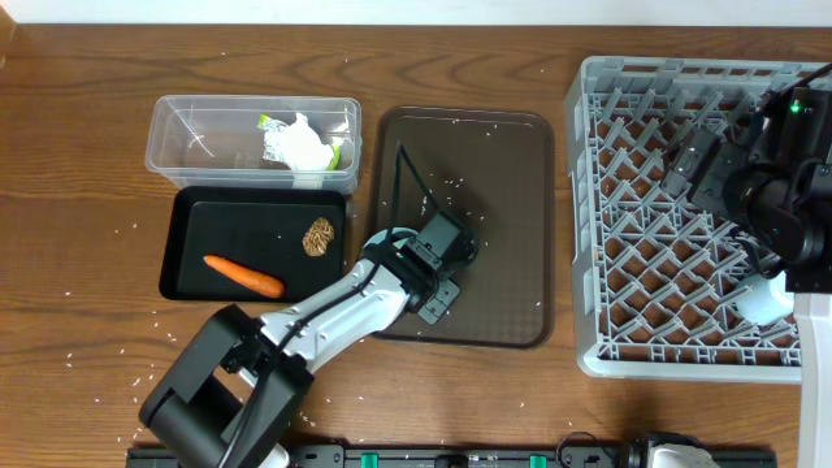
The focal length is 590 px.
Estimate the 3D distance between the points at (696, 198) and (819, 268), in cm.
17.6
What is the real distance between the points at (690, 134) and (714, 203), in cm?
6.9
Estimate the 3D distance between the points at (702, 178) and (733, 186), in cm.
3.0
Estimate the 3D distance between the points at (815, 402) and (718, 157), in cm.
23.7
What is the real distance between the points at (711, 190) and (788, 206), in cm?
14.1
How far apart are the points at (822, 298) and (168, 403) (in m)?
0.472
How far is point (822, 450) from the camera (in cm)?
39.4
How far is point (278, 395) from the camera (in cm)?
43.3
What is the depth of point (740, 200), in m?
0.519
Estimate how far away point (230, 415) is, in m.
0.459
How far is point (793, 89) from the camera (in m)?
0.453
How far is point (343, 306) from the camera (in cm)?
53.4
